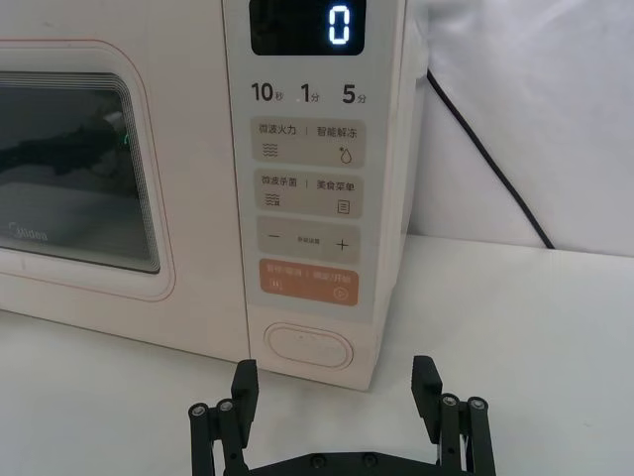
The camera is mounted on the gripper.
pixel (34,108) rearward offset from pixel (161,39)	1.7 inches
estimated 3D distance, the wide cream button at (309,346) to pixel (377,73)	6.4 inches
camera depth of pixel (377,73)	6.7 inches
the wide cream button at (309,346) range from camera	9.7 inches
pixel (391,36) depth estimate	6.4 inches
